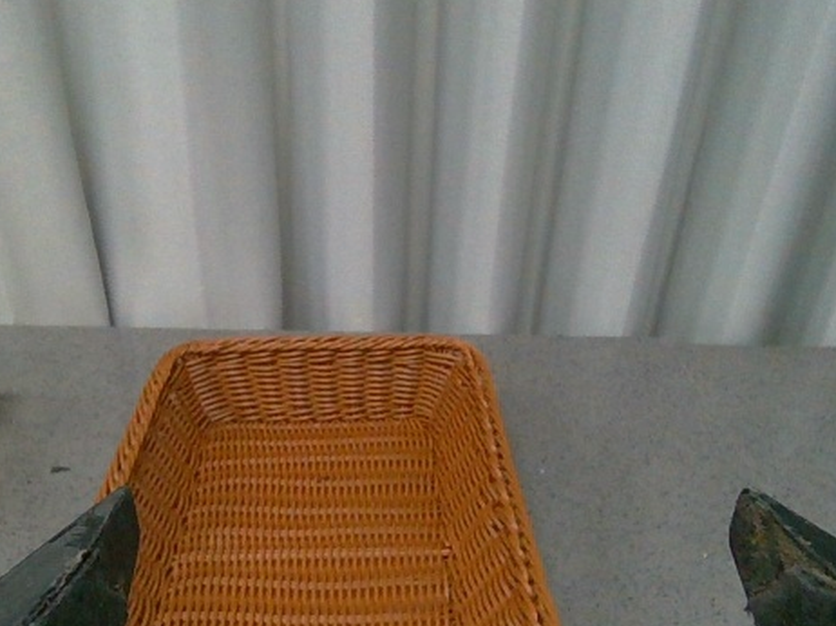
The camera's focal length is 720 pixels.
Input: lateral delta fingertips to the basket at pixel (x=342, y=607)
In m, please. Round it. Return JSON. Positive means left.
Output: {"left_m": 0.02}
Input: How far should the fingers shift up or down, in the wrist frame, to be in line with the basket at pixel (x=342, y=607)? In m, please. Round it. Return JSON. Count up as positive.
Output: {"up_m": -0.26}
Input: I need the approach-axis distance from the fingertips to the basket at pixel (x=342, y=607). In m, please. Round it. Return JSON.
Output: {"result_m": 0.20}
